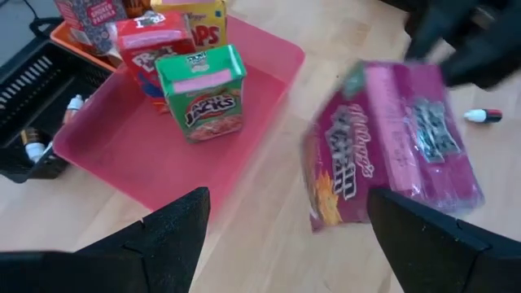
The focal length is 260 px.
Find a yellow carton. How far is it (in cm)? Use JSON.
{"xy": [208, 20], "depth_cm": 29.4}
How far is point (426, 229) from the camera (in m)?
0.07
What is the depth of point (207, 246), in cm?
30.3
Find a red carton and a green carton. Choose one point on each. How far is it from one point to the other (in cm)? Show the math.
Red carton: at (151, 37), depth ≈ 24.8 cm
Green carton: at (201, 76), depth ≈ 24.2 cm
Gap in the image plane ≈ 6.4 cm
Depth gap = 24.8 - 24.2 = 0.6 cm
Distance = √(gap in the image plane² + depth gap²) = √(6.4² + 0.6²) = 6.4 cm
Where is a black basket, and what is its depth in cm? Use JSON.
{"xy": [47, 74], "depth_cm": 33.9}
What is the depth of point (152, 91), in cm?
30.9
